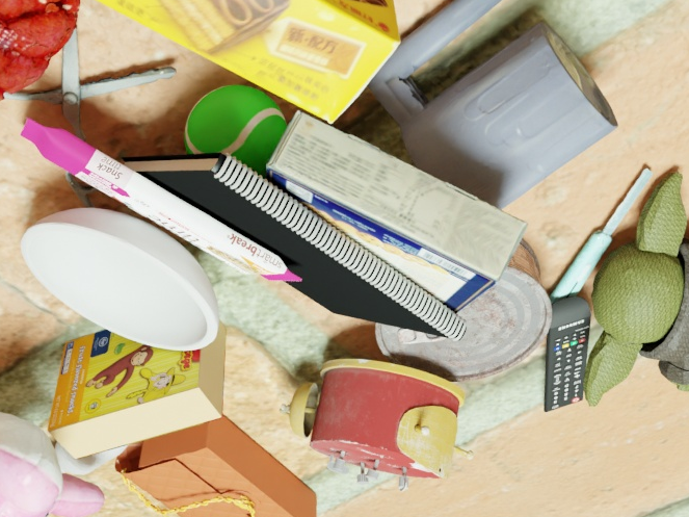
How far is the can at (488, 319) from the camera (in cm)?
72.1
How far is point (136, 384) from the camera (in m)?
0.72
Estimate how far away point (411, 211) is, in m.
0.57
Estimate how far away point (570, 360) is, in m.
0.77
